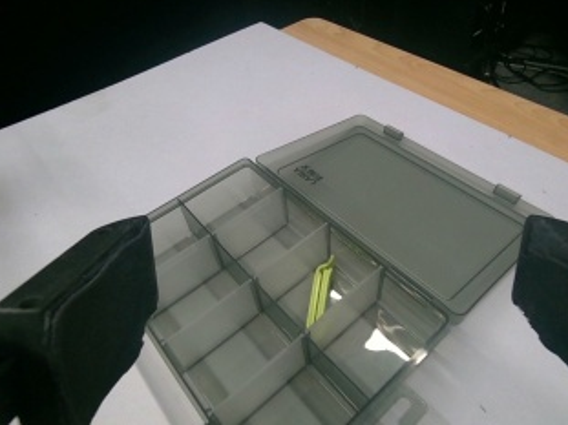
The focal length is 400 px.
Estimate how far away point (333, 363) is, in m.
0.205
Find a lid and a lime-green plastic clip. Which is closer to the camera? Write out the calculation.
Lid: pixel (435, 219), depth ≈ 30.9 cm
Lime-green plastic clip: pixel (322, 278), depth ≈ 27.8 cm
Comparison: 27.8 < 30.9
Closer: lime-green plastic clip
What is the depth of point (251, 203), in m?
0.339
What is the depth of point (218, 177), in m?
0.309
